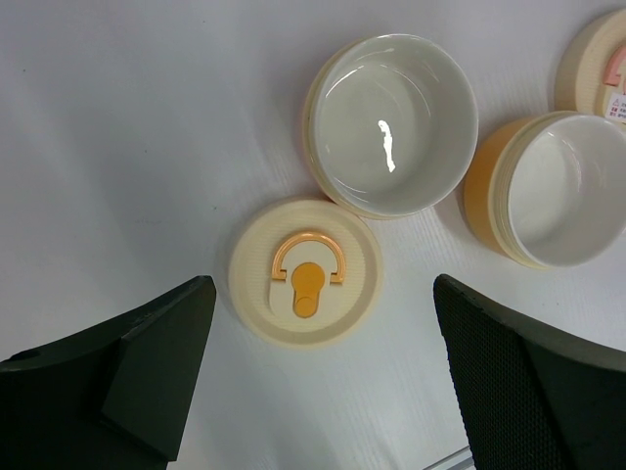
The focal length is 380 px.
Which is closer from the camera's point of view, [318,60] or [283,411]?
[318,60]

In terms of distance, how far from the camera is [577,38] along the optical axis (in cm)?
29.8

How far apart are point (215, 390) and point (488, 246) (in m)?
0.25

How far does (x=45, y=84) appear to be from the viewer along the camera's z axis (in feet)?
0.78

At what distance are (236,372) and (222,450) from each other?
7.2 centimetres

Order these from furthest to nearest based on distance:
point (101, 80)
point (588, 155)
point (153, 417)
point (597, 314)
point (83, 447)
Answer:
point (597, 314)
point (588, 155)
point (101, 80)
point (153, 417)
point (83, 447)

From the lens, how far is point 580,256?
11.24 inches

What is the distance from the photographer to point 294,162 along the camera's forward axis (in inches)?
10.91

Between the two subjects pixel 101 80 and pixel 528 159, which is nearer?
pixel 101 80

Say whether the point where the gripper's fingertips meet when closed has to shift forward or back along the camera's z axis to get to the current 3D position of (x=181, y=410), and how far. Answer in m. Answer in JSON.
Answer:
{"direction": "back", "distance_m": 0.032}

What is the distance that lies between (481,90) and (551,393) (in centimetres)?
27.8

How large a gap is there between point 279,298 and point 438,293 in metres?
0.16

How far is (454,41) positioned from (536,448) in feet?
0.94

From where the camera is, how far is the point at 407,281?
0.31m

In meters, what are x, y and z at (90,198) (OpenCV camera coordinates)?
(-0.153, -0.025, 0.255)

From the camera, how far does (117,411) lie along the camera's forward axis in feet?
0.27

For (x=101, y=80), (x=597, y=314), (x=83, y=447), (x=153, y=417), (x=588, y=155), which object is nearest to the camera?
(x=83, y=447)

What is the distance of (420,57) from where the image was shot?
0.774 ft

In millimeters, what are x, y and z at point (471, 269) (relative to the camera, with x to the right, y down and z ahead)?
(131, 29, 324)

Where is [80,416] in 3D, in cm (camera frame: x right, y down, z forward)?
(-4.4, 3.4, 7.0)

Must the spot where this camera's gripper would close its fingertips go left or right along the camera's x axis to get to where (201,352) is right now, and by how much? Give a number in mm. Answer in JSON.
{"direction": "left", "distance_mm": 42}

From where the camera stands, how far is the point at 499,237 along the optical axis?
0.28m

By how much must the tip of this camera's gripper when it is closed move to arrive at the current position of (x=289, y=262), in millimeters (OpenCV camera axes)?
(-22, 0, 126)

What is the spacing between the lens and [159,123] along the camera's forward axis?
0.26m

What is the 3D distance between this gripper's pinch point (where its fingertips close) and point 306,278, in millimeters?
131

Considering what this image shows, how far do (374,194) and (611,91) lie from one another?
21.0 centimetres
